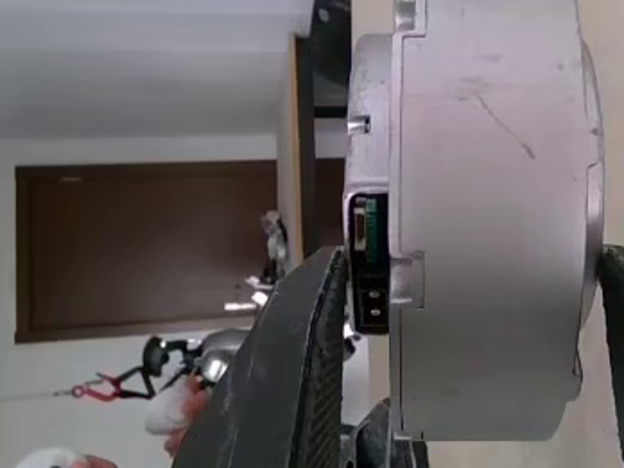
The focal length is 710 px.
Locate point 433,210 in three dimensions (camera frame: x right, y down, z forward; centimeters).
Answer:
(1.5, -0.3, 8.9)

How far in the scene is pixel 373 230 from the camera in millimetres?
98

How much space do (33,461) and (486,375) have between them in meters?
0.603

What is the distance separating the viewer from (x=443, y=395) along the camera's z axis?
3.89 inches

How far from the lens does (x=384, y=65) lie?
0.103 meters

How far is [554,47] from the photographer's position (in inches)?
3.56

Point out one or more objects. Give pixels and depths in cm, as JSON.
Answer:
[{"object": "housing", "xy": [483, 187], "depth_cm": 8.9}]

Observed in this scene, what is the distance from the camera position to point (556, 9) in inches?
3.68

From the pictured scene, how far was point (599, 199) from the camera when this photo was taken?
0.087 meters

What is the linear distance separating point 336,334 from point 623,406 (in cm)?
3.7

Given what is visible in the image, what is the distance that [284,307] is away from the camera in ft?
0.283

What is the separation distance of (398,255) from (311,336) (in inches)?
0.65

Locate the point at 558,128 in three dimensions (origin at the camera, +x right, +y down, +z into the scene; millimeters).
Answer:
(31, -13, 88)

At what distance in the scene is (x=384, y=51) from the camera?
0.105 metres

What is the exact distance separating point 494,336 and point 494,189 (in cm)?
1.9
